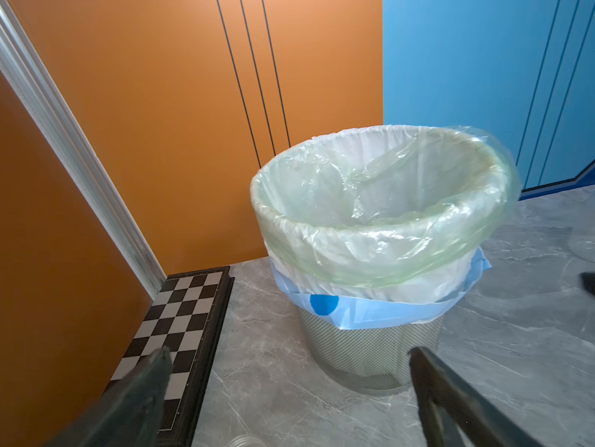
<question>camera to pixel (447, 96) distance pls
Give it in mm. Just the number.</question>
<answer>517</answer>
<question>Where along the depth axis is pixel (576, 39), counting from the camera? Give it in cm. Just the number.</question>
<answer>48.9</answer>
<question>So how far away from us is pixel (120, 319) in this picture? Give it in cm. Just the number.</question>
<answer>53.3</answer>
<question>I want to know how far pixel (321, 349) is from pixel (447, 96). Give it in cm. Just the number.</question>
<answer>52.1</answer>
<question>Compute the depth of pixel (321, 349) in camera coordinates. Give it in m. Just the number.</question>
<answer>0.352</answer>
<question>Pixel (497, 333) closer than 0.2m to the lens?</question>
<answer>No</answer>
